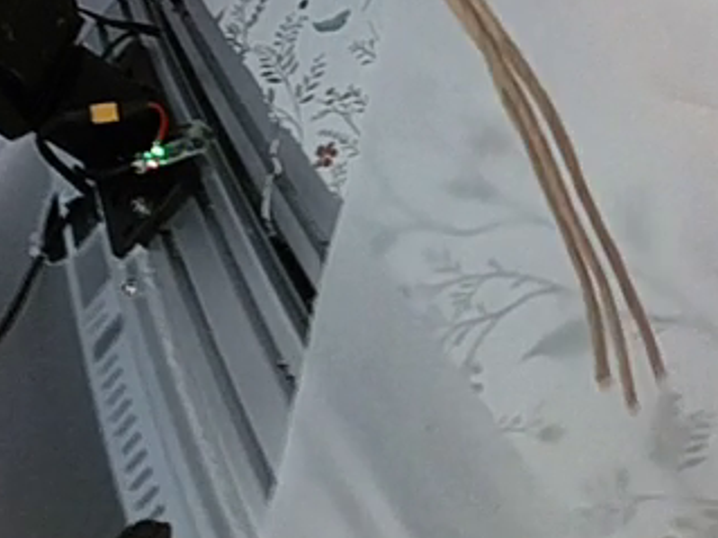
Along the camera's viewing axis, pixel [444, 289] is 283 mm out.
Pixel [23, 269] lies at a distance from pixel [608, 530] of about 447 mm.
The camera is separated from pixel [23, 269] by 520 mm.
